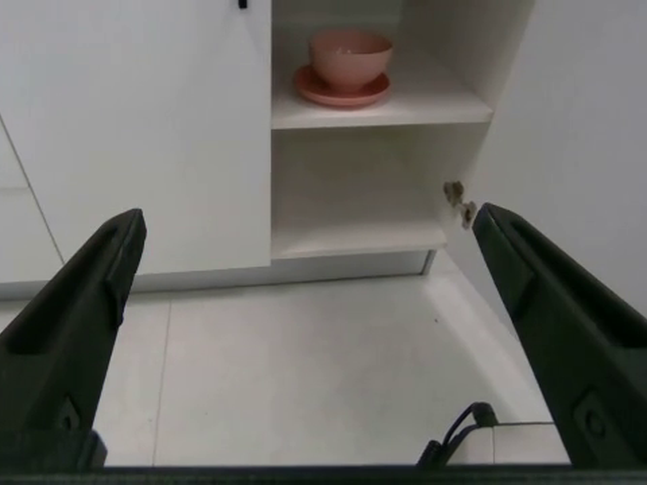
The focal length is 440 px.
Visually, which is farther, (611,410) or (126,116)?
(126,116)

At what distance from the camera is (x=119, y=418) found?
2.367ft

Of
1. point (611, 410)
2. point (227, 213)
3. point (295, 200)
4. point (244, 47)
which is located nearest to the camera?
point (611, 410)

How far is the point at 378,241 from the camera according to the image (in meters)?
0.93

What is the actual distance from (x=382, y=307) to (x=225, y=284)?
33.9cm

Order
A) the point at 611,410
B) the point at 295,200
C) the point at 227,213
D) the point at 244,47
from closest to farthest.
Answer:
the point at 611,410 < the point at 244,47 < the point at 227,213 < the point at 295,200

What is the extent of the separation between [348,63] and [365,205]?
0.35 m

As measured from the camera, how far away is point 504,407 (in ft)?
2.66

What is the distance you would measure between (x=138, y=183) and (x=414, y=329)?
0.60m

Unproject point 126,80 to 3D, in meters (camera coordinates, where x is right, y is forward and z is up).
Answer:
(-0.276, 0.593, 0.227)

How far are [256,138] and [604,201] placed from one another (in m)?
0.49

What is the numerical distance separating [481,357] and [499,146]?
1.324 feet

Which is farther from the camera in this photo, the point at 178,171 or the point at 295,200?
the point at 295,200

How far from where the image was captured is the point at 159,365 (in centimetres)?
80.1

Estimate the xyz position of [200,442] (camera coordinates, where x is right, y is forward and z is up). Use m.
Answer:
(-0.205, 0.707, -0.332)

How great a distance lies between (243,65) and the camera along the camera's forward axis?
617 millimetres

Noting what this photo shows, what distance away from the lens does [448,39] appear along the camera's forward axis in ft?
2.92

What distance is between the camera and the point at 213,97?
636 millimetres

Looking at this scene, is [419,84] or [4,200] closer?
[4,200]

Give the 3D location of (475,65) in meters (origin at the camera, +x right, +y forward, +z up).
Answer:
(0.265, 0.810, 0.313)

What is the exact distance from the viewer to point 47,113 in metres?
0.60

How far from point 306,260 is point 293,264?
0.03 metres

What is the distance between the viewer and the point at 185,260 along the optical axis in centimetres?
82.1
